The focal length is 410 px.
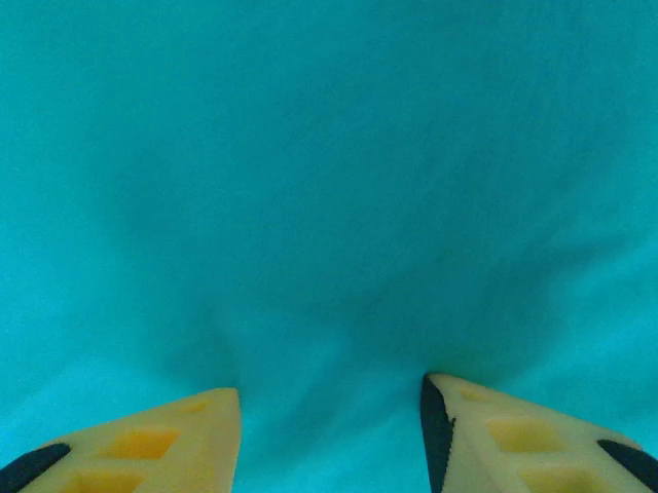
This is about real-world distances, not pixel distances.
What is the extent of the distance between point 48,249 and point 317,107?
6.9 centimetres

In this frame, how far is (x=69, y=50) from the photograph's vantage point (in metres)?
0.075

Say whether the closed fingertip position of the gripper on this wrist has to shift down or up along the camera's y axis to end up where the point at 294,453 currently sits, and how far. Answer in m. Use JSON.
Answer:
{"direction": "down", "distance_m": 0.019}

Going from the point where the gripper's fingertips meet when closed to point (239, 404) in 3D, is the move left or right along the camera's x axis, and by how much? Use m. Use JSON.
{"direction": "left", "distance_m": 0.021}

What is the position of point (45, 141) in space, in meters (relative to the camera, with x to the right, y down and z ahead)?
(-0.057, -0.022, 0.082)

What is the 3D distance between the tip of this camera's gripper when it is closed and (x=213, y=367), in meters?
0.029

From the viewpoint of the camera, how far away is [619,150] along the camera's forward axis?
7.0 cm

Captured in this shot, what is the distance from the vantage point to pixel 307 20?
6.7cm

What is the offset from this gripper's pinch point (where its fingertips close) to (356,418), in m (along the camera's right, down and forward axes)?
(0.007, 0.007, 0.005)

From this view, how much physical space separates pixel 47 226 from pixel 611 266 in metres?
0.118

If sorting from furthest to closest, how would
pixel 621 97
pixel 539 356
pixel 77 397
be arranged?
1. pixel 77 397
2. pixel 539 356
3. pixel 621 97

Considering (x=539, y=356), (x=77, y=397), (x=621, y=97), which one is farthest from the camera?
(x=77, y=397)

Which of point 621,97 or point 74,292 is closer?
point 621,97

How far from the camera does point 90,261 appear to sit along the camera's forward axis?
0.298 ft

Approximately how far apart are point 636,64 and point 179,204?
0.278ft

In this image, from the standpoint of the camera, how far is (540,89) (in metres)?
0.067

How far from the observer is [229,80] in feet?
0.236

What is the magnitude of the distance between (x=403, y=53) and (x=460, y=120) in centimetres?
1.5

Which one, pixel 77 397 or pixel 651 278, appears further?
pixel 77 397

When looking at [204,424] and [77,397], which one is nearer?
[204,424]

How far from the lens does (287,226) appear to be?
8.2cm

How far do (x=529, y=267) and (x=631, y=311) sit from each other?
0.023 metres

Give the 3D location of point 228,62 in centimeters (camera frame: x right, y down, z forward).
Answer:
(-1.7, -3.3, 7.1)

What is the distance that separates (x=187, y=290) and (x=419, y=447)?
2.68 inches

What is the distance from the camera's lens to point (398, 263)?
82 millimetres

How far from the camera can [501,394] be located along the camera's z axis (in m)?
0.079

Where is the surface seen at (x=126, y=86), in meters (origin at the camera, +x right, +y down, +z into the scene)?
(-0.037, -0.030, 0.076)
